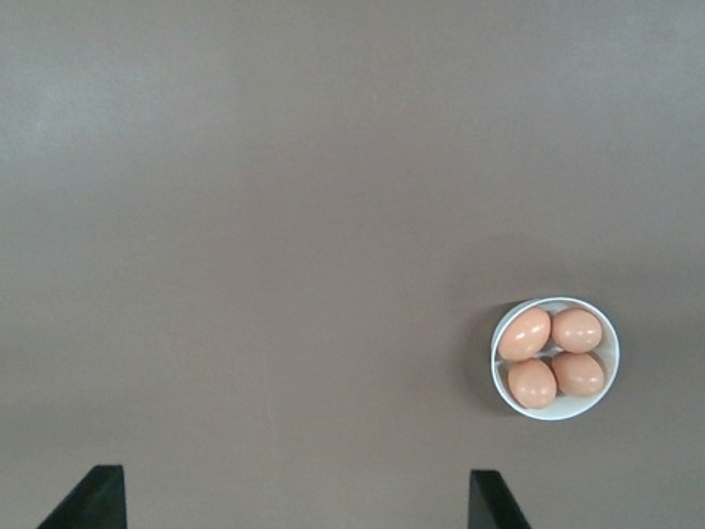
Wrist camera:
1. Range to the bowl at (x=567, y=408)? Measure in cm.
About 54.7 cm from the camera.
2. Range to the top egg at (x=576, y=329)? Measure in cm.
About 53.0 cm from the camera.
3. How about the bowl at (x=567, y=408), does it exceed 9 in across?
no
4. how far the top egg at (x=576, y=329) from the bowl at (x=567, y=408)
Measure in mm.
About 78 mm apart.
